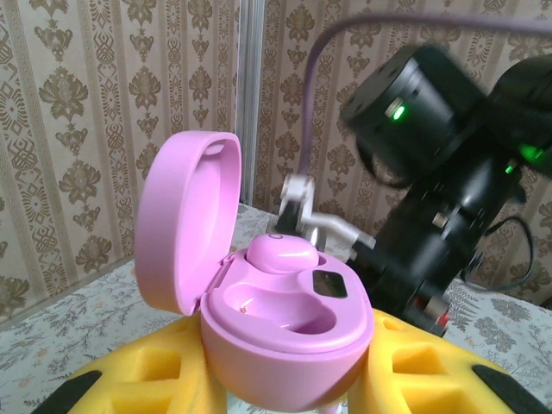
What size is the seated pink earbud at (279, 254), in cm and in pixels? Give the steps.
Actual size ≈ 2.1 cm
Edges: (247, 254), (317, 254)
Size in the image = 317 - 247 = 70 px
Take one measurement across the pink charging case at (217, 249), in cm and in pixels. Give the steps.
Actual size ≈ 6.5 cm
Edges: (150, 172), (343, 394)
Size in the image = √((343 - 150)² + (394 - 172)²) = 294 px
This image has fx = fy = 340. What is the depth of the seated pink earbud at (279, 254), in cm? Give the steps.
Distance from the camera = focal length · actual size / size in the image = 340 · 2.1 / 70 = 10.2 cm
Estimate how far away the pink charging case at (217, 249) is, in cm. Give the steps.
Distance from the camera = focal length · actual size / size in the image = 340 · 6.5 / 294 = 7.5 cm
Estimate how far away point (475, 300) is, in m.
0.602
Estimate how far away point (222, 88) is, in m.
0.764
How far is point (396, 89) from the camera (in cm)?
18.7
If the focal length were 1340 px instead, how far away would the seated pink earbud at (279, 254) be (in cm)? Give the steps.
Distance from the camera = focal length · actual size / size in the image = 1340 · 2.1 / 70 = 40.2 cm
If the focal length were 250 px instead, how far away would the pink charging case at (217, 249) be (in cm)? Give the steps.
Distance from the camera = focal length · actual size / size in the image = 250 · 6.5 / 294 = 5.5 cm
